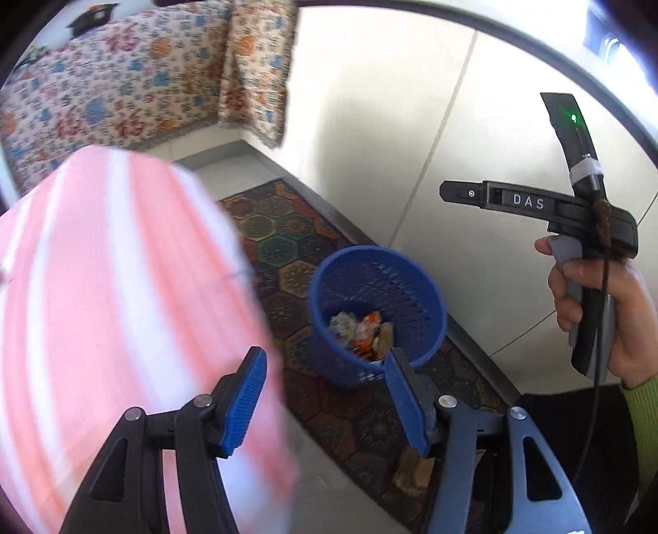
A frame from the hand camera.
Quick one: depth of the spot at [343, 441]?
Roughly 19.2 inches.
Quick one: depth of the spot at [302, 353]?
Roughly 23.5 inches.
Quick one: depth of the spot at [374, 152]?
Roughly 21.1 inches.
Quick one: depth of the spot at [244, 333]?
Roughly 5.1 inches.
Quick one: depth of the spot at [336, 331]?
Roughly 22.3 inches.
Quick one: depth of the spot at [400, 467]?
Roughly 15.3 inches.
